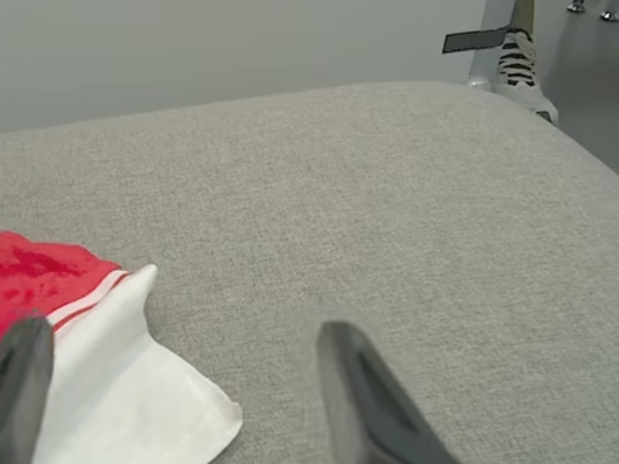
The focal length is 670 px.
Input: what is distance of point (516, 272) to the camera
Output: Approximately 325 millimeters.
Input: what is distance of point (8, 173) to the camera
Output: Approximately 364 millimeters.
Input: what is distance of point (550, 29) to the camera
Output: Approximately 1620 millimeters.
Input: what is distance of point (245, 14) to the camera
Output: Approximately 637 millimeters.
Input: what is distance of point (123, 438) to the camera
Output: Approximately 225 millimeters.
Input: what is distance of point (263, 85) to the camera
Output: Approximately 687 millimeters.
